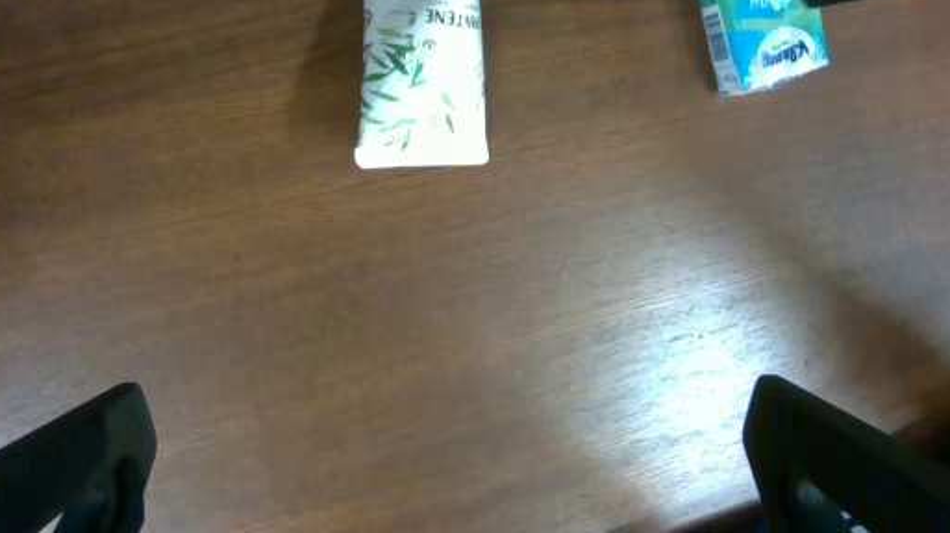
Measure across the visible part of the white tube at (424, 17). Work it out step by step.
Real size ≈ 5.3 cm
Edge pixels: (365, 17), (480, 17)
Size in pixels = 480 − 365 = 115 px
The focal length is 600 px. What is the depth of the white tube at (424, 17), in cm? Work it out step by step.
Distance from the camera = focal length × real size ÷ size in pixels = 600 × 5.3 ÷ 115 = 27.7 cm
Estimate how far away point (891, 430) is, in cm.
39.5
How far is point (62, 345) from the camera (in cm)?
28.0
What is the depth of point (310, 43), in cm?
29.1
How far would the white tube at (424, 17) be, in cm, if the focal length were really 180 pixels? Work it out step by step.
Distance from the camera = focal length × real size ÷ size in pixels = 180 × 5.3 ÷ 115 = 8.3 cm
